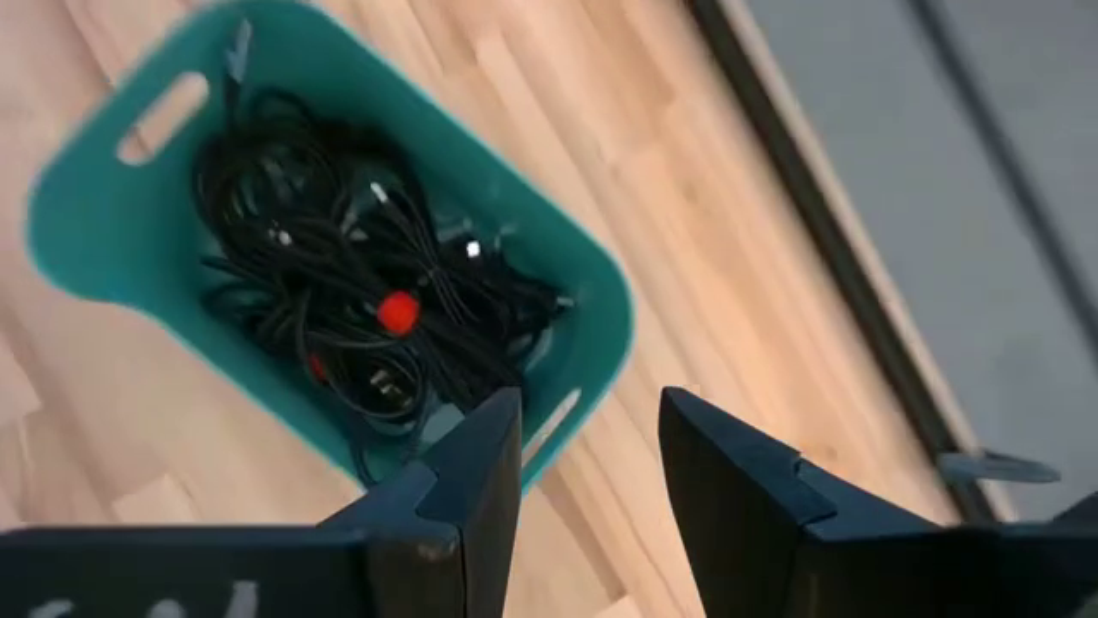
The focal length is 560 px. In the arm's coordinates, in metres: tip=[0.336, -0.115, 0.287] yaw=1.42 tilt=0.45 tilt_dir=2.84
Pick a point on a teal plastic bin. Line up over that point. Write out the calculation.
Teal plastic bin: at (120, 239)
Where the gripper would land: (529, 373)
Error right in the image ≈ -0.239 m
Error up in the image ≈ 0.078 m
Image right, in the arm's axes = (cos(yaw), sin(yaw)) = (cos(1.42), sin(1.42)) = (0.150, 0.989)
Image up, in the arm's axes = (-sin(yaw), cos(yaw)) = (-0.989, 0.150)
Move = error right · image right + error up · image up = -0.239 · (0.150, 0.989) + 0.078 · (-0.989, 0.150) = (-0.113, -0.225) m
New position = tip + move = (0.336, -0.115) + (-0.113, -0.225) = (0.223, -0.340) m
Length of the move = √((-0.113)² + (-0.225)²) = 0.252 m
Lined up before moving (within 0.02 m)? 0.252 ≥ 0.02, so no
